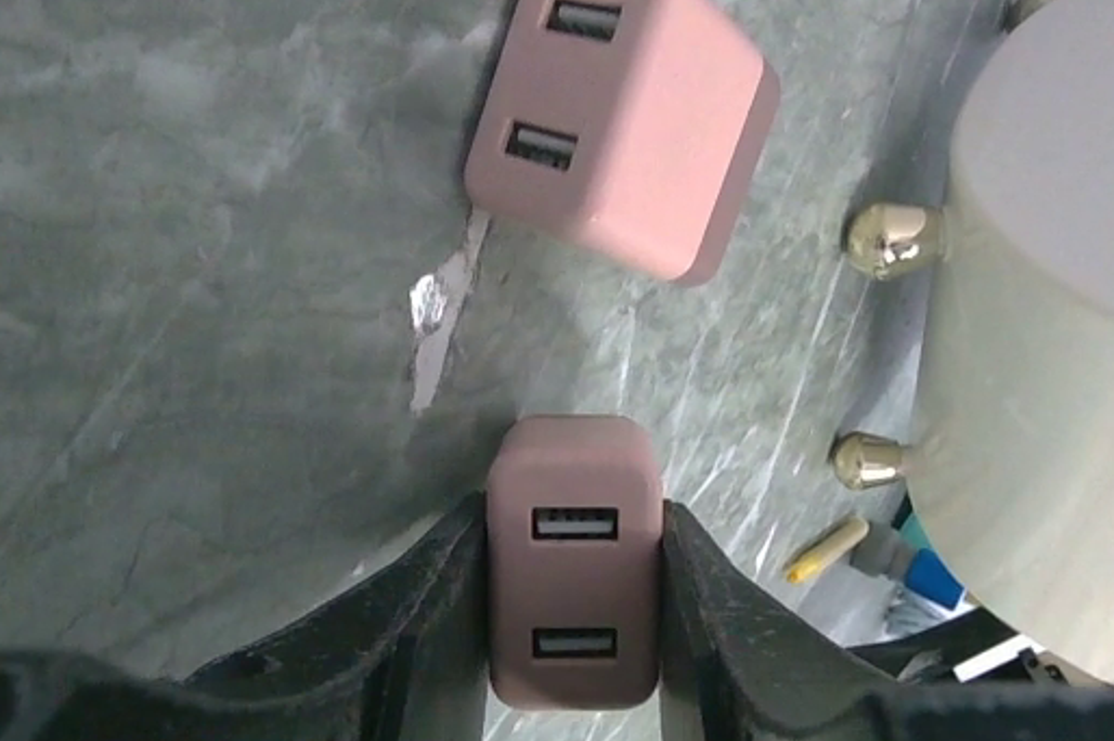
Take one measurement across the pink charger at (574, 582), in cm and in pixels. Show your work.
True size ≈ 4.9 cm
Endpoints: (574, 417), (574, 709)
Size in the image = 709 − 417 = 292 px
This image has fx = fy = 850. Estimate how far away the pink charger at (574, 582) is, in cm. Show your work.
Depth = focal length × true size / size in the image = 850 × 4.9 / 292 = 14.3 cm
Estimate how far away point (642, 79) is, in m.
0.114
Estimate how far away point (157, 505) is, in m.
0.107
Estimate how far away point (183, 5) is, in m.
0.087
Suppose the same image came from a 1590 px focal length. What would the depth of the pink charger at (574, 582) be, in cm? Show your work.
Depth = focal length × true size / size in the image = 1590 × 4.9 / 292 = 26.7 cm
